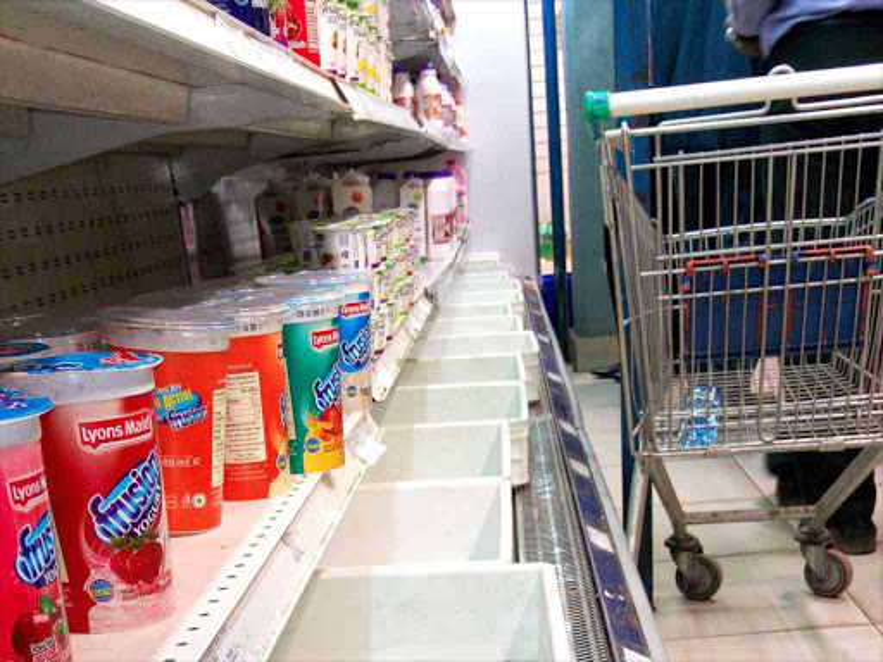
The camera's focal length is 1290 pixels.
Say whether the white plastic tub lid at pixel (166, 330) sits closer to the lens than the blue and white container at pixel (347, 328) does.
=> yep
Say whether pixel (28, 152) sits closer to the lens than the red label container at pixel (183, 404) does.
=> nope
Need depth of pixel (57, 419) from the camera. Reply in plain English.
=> From where the picture was taken, pixel (57, 419) is about 72.2cm away.
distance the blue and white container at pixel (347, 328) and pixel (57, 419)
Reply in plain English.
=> The direct distance between the blue and white container at pixel (347, 328) and pixel (57, 419) works out to 43.4cm.
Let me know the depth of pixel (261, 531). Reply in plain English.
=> The depth of pixel (261, 531) is 88.1cm.
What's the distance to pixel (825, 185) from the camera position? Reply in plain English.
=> In this image, the depth of pixel (825, 185) is roughly 163.7cm.
